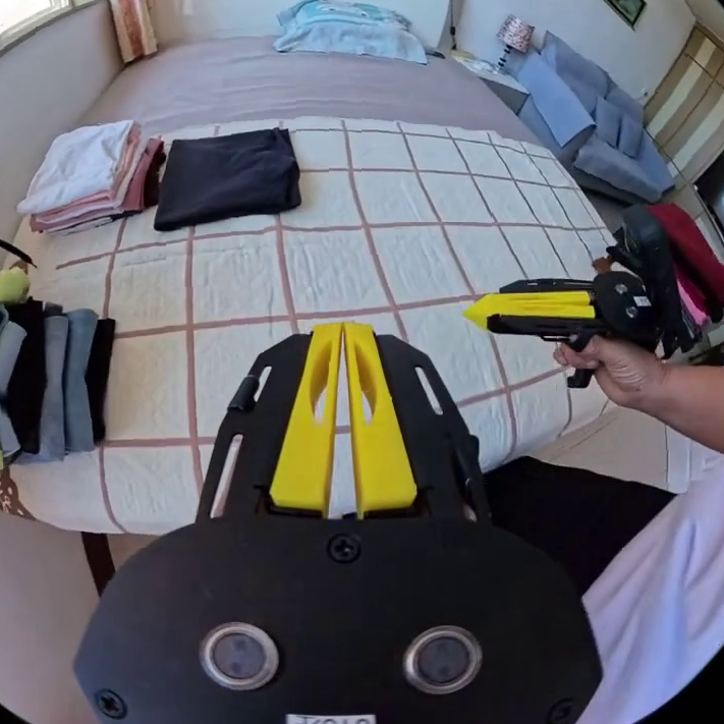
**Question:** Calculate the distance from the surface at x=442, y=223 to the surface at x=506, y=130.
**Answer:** 672 mm.

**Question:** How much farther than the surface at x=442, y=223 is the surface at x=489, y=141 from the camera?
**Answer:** 155 mm.

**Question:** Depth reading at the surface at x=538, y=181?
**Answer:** 636 mm.

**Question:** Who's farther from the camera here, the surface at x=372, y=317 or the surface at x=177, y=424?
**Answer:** The surface at x=372, y=317.

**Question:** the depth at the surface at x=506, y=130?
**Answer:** 713 mm.

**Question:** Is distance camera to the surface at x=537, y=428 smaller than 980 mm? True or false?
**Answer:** True.

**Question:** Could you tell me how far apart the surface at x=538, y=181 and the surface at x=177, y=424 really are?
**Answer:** 1014 mm.

